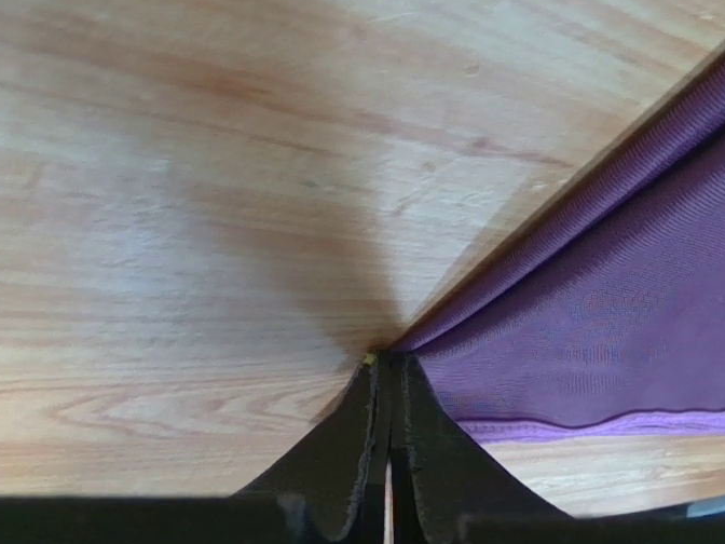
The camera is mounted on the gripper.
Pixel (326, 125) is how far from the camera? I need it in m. 0.089 m
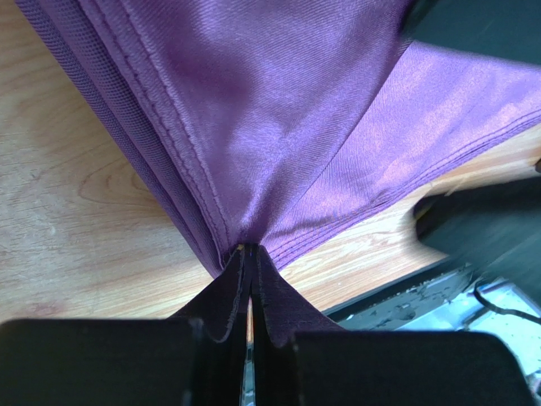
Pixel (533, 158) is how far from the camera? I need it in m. 0.252 m
